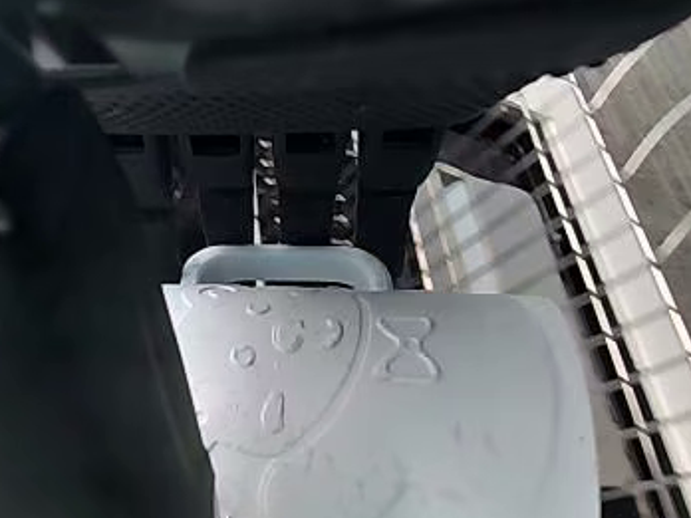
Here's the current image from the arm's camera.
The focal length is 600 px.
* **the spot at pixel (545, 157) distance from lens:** 69 centimetres
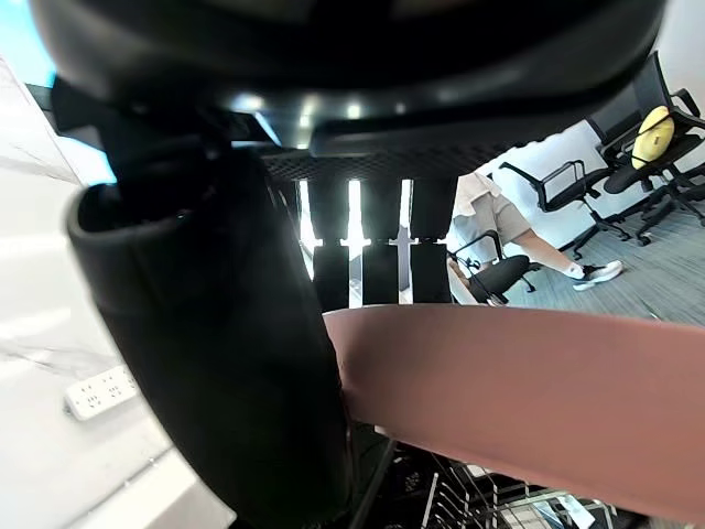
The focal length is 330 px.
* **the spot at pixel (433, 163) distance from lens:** 8 centimetres
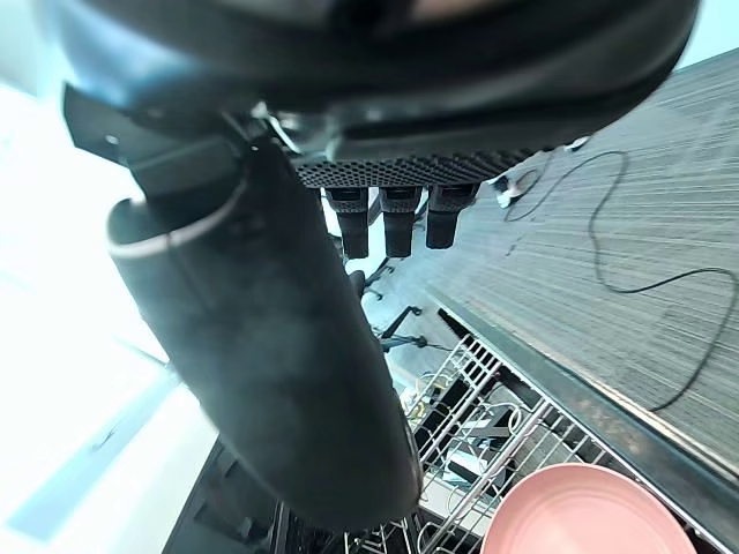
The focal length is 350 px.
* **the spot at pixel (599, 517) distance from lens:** 30 centimetres
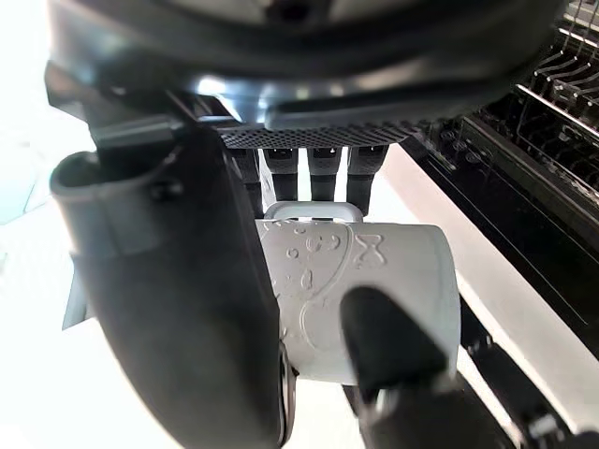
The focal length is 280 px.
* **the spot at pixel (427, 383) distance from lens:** 6 centimetres
